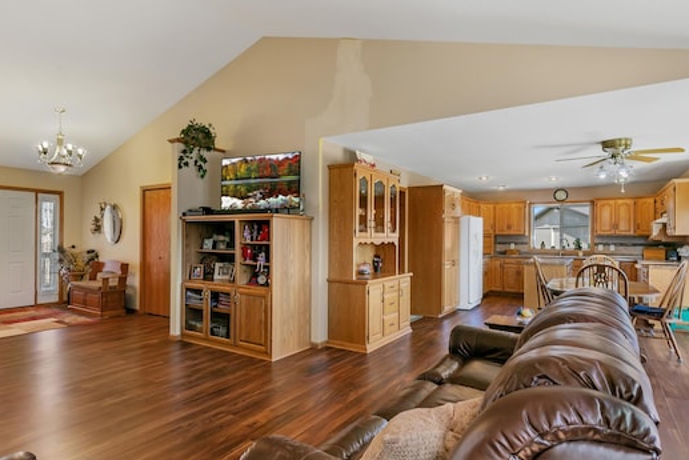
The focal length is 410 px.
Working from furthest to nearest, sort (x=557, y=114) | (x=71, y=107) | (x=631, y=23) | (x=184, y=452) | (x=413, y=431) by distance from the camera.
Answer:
(x=71, y=107), (x=557, y=114), (x=631, y=23), (x=184, y=452), (x=413, y=431)

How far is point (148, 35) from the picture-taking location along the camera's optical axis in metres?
4.78

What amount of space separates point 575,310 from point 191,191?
183 inches

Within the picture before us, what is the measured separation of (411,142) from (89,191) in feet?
20.6

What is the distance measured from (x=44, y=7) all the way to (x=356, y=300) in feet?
14.3

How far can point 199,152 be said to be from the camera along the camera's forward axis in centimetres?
523

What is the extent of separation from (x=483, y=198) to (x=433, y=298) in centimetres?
426

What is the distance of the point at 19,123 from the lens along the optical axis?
5718mm

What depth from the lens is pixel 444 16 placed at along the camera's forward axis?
10.8 feet

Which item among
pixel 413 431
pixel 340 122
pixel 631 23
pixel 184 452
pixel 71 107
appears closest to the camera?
pixel 413 431

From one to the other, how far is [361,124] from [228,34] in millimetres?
2109

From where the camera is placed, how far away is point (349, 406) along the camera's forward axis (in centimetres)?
308

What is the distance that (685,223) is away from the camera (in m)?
5.80

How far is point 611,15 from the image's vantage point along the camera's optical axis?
9.10 ft

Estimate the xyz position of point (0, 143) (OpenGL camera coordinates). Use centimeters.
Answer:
(-518, 130, -610)

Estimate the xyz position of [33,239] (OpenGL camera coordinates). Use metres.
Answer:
(-5.54, -0.17, -7.16)

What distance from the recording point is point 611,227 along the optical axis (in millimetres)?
8266

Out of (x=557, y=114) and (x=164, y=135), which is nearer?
(x=557, y=114)

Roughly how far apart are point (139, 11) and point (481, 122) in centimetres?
375

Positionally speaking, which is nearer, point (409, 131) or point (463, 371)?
point (463, 371)

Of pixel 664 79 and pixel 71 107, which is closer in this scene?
pixel 664 79

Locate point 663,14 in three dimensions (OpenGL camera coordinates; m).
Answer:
(1.98, 1.34, -2.63)

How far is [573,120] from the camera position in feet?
12.9
